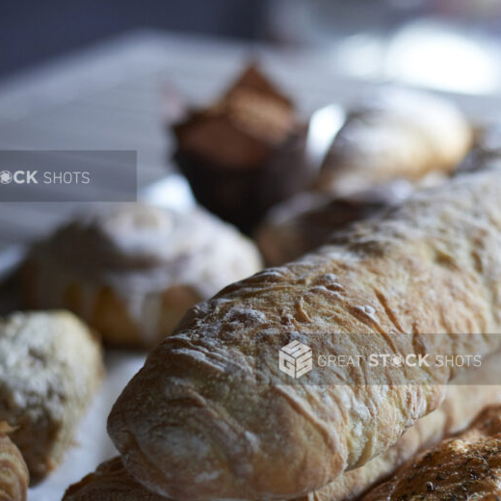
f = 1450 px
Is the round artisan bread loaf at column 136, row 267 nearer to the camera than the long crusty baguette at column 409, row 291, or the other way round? The long crusty baguette
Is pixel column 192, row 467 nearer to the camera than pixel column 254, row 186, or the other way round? Pixel column 192, row 467
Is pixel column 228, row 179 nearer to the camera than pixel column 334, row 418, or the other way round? Pixel column 334, row 418
